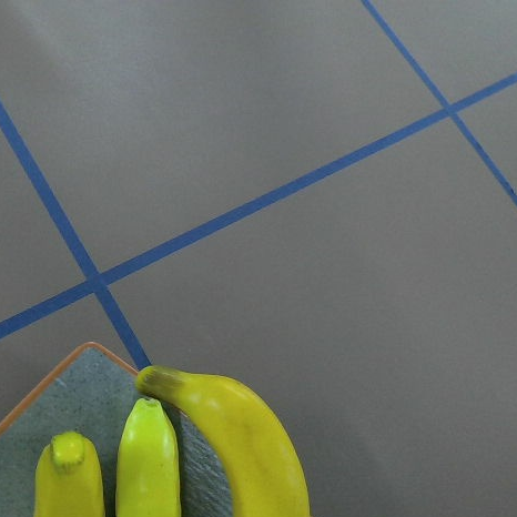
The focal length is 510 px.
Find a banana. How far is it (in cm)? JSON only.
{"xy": [148, 507], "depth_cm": 26.5}
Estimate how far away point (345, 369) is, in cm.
39.9
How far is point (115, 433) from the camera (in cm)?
29.2
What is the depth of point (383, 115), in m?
0.498
